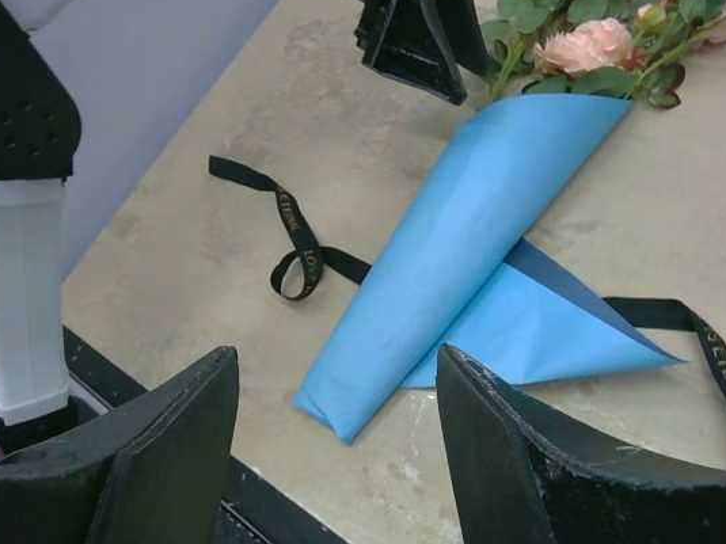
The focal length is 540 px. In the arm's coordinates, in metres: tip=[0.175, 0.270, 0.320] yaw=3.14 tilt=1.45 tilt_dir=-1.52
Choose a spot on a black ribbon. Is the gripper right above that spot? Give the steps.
Black ribbon: pixel (645, 312)
Going straight down, the gripper lands at: (502, 521)
Error right in the image ≈ 0.132 m
Error up in the image ≈ 0.142 m
Image right, in the arm's axes = (cos(yaw), sin(yaw)) = (cos(3.14), sin(3.14)) = (-1.000, 0.002)
Image up, in the arm's axes = (-sin(yaw), cos(yaw)) = (-0.002, -1.000)
Move = error right × image right + error up × image up = 0.132 × (-1.000, 0.002) + 0.142 × (-0.002, -1.000) = (-0.132, -0.142) m
Target = tip + move = (0.175, 0.270) + (-0.132, -0.142) = (0.043, 0.128) m
Length of the move = √((-0.132)² + (-0.142)²) = 0.194 m
Lined up (within 0.02 m)? 0.194 ≥ 0.02, so no
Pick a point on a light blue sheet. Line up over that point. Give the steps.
Light blue sheet: pixel (455, 278)
Going straight down, the gripper lands at: (502, 521)
Error right in the image ≈ -0.004 m
Error up in the image ≈ 0.184 m
Image right, in the arm's axes = (cos(yaw), sin(yaw)) = (cos(3.14), sin(3.14)) = (-1.000, 0.002)
Image up, in the arm's axes = (-sin(yaw), cos(yaw)) = (-0.002, -1.000)
Move = error right × image right + error up × image up = -0.004 × (-1.000, 0.002) + 0.184 × (-0.002, -1.000) = (0.004, -0.184) m
Target = tip + move = (0.175, 0.270) + (0.004, -0.184) = (0.179, 0.086) m
Length of the move = √(0.004² + (-0.184)²) = 0.184 m
Lined up already (within 0.02 m)? 0.184 ≥ 0.02, so no
